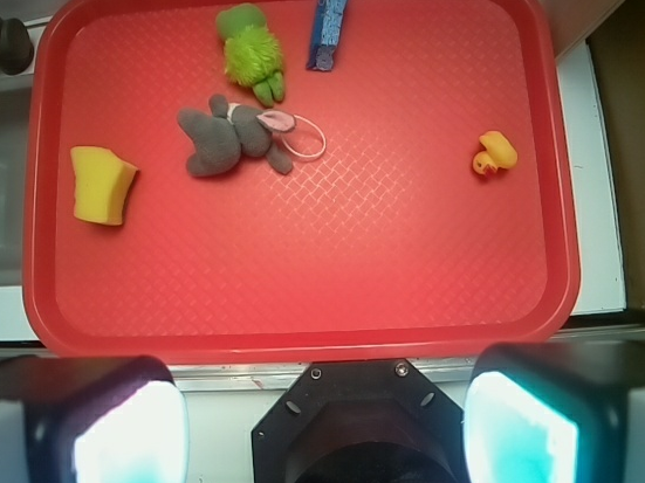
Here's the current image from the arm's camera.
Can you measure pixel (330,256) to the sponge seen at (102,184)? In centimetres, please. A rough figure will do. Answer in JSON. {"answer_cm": 18}
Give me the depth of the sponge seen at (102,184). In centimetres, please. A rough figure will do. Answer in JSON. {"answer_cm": 28}
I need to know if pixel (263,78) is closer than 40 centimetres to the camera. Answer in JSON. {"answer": true}
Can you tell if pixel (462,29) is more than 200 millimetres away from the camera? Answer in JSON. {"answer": true}
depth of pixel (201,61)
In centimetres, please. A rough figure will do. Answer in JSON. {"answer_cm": 32}
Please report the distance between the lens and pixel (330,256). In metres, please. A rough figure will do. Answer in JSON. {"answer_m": 0.31}
